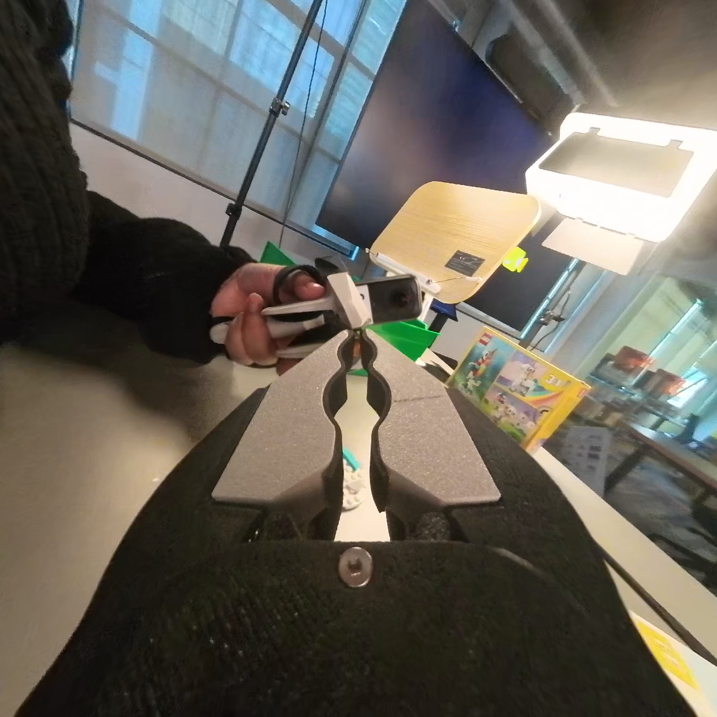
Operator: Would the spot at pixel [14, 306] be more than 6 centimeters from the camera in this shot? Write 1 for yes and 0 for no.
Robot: 1
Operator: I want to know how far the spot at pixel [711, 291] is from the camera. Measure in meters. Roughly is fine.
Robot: 4.32
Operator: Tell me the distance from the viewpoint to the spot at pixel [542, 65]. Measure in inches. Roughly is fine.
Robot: 92
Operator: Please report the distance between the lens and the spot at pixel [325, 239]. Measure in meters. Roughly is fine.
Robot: 2.95
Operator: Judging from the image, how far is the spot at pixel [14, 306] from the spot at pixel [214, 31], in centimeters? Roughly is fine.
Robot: 308
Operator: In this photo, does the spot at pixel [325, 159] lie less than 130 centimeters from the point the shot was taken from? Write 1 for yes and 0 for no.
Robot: 0
